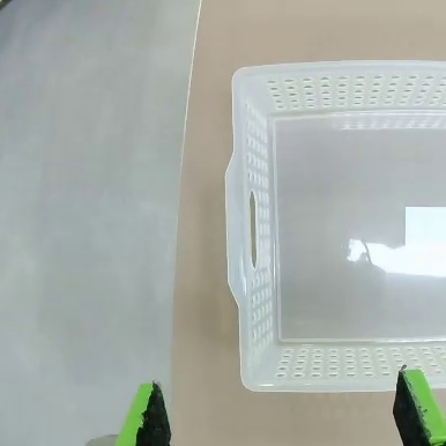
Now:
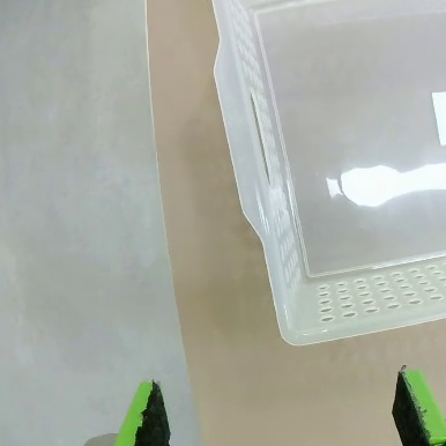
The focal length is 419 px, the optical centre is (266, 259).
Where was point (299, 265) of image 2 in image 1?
[273, 329]
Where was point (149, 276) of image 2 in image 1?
[159, 309]
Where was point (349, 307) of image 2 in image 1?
[300, 370]
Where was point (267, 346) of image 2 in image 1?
[238, 388]
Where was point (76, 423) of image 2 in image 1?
[63, 430]
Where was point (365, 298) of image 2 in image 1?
[316, 365]
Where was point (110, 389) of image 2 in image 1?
[101, 406]
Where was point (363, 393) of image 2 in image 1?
[310, 443]
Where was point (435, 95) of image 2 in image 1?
[408, 208]
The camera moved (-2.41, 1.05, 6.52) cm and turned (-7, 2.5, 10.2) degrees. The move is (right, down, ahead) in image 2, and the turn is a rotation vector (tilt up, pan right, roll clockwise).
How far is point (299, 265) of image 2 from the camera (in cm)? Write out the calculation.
Same point in image 1: (273, 329)
Lens distortion: small
Without the rotation = (273, 329) rotated by (7, -2.5, -10.2) degrees = (262, 277)
Parallax in x = 262 - 299 = -37 px
Pixels from centre = 262 - 266 = -4 px
Depth = (focal length * move right - pixels from centre * move ahead) / parallax = (419 * (-2.41) - (-4) * 6.52) / (-37) = (-1009.79 - (-26.08)) / (-37) = -983.71 / (-37) = 26.6 cm
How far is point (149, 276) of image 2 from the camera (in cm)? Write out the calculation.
Same point in image 1: (159, 309)
Lens distortion: small
Without the rotation = (159, 309) rotated by (7, -2.5, -10.2) degrees = (147, 278)
Parallax in x = 147 - 149 = -2 px, too small to triangulate
Depth by eye ≈ 114.8 cm
